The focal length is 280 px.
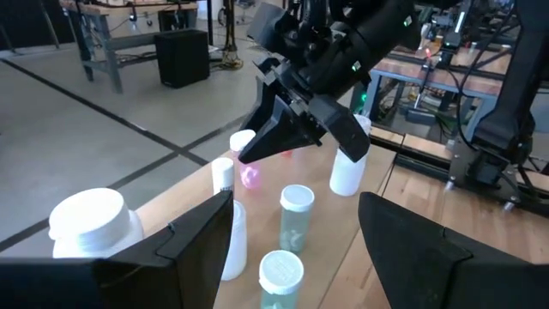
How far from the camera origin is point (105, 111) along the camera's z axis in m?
2.690

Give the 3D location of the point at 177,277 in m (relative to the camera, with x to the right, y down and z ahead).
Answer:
(-0.021, 0.025, 0.058)

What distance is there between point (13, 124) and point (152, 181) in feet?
5.196

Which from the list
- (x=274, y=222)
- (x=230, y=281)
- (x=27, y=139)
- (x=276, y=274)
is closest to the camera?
(x=276, y=274)

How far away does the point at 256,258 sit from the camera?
0.241 meters

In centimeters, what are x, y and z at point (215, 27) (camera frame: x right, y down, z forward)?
(-104.3, -223.3, 474.9)

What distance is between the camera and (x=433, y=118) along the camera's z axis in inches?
91.73

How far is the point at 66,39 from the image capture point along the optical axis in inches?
159.68

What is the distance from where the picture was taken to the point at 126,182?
181.5 cm

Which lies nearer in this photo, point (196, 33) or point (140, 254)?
point (140, 254)

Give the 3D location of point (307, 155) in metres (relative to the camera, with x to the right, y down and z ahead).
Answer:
(0.043, -0.002, 0.390)

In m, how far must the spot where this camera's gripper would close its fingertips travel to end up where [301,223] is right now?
0.123

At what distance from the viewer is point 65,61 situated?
388.3cm

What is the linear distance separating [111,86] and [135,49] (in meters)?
0.812

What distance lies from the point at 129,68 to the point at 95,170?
2.454m

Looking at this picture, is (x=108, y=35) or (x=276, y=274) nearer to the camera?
(x=276, y=274)

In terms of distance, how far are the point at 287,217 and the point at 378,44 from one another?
16.2 cm

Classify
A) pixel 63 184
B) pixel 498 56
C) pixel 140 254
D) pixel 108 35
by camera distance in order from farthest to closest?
pixel 108 35 → pixel 63 184 → pixel 498 56 → pixel 140 254

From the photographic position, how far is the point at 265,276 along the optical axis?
16.0 centimetres

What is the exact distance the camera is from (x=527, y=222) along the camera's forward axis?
517 millimetres

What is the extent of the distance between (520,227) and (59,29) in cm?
530.5

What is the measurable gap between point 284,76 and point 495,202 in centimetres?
56.0

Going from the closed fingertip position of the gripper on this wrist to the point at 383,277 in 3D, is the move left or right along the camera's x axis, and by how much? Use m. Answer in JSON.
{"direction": "right", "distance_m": 0.024}

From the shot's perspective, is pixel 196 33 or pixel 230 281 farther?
pixel 196 33

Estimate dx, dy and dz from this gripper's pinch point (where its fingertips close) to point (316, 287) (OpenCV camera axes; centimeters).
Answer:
(2.2, 8.6, 11.3)

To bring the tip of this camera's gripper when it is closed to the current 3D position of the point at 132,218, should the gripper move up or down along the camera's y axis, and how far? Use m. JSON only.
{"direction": "down", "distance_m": 0.023}

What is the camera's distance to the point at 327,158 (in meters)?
0.386
